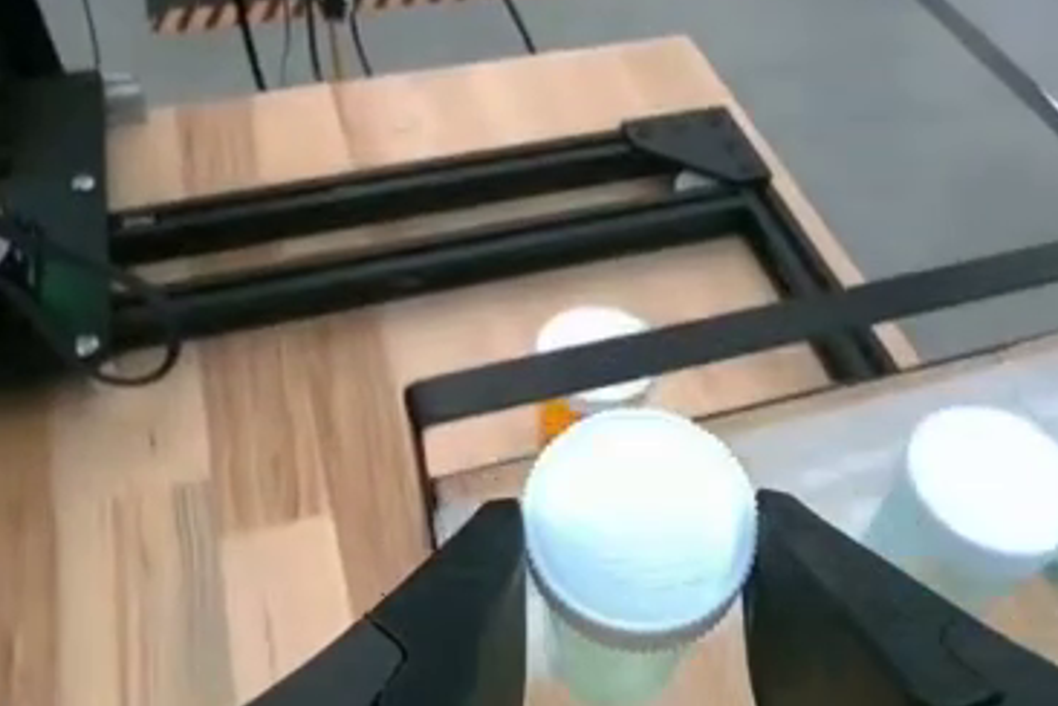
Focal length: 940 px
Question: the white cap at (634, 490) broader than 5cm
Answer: No

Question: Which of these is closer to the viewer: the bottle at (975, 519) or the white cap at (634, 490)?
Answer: white cap

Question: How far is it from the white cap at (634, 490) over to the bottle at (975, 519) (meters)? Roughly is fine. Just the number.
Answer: 0.06

